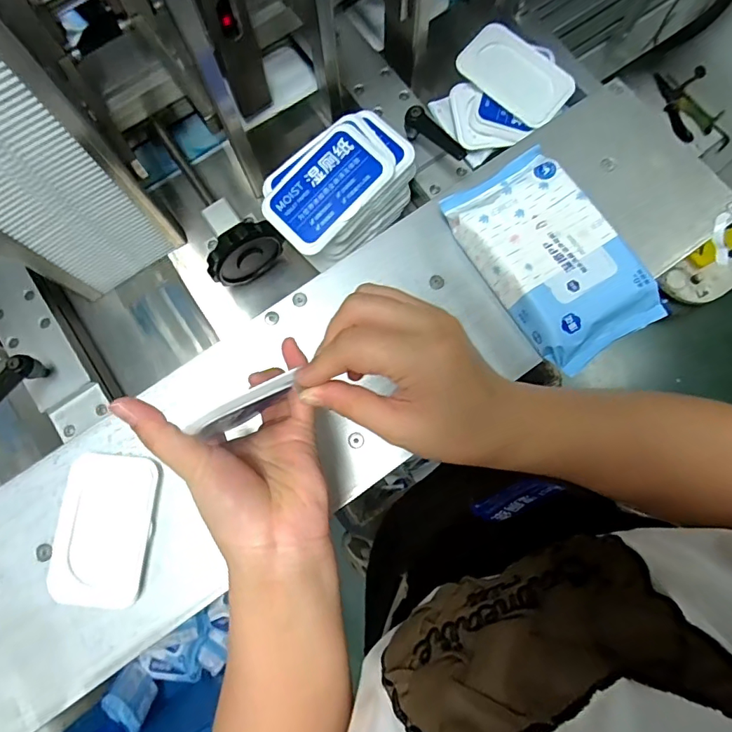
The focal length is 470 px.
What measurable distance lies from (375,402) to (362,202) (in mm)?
231

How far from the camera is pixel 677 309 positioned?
51.17 inches

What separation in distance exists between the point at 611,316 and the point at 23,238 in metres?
0.471

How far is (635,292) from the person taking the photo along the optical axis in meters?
0.387

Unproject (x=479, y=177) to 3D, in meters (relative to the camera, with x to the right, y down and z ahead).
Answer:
(0.107, -0.177, 0.443)

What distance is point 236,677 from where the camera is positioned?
268 mm

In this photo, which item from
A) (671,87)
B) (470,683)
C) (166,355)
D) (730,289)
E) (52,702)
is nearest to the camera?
(470,683)

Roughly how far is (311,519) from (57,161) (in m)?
0.306

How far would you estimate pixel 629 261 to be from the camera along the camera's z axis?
1.279 feet

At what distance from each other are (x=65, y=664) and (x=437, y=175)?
522 millimetres

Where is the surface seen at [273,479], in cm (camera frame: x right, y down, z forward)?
(-5.2, 6.5, 26.9)

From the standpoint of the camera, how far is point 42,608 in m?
0.372

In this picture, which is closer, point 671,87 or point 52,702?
point 52,702

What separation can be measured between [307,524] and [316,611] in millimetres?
46

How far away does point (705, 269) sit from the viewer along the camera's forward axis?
48.12 inches

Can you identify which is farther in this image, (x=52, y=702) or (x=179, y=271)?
(x=179, y=271)

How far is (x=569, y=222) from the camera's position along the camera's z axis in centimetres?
39.7

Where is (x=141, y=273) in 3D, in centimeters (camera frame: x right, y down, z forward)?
(-23.4, -9.7, 49.3)

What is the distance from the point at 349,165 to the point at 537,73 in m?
0.235

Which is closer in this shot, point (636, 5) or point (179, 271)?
point (179, 271)

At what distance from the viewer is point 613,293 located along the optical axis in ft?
1.265

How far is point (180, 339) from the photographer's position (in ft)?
1.546

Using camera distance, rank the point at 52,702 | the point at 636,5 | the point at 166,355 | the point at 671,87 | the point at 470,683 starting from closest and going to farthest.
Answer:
the point at 470,683 → the point at 52,702 → the point at 166,355 → the point at 636,5 → the point at 671,87
